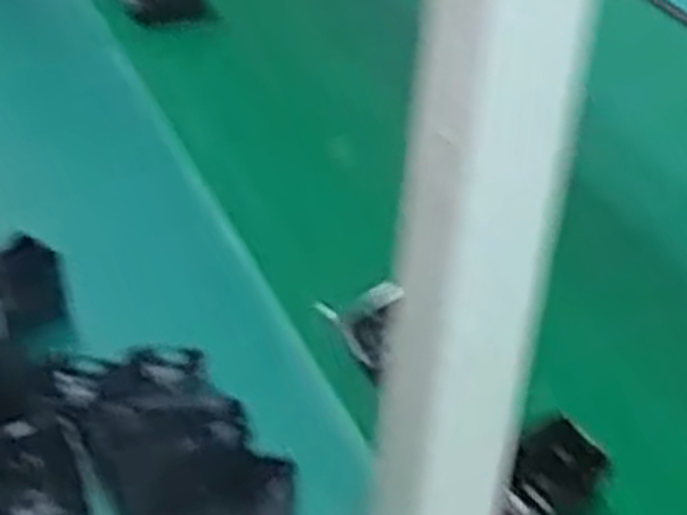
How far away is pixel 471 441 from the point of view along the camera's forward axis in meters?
0.486

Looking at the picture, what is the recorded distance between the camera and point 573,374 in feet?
2.931

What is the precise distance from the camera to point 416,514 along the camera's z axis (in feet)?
1.670

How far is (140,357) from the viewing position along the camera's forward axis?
2.180ft

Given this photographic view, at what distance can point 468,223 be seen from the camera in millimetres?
432

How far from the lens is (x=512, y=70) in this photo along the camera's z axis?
40.4cm

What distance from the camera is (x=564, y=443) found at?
620mm

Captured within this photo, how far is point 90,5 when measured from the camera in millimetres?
1025

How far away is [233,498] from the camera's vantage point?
571mm
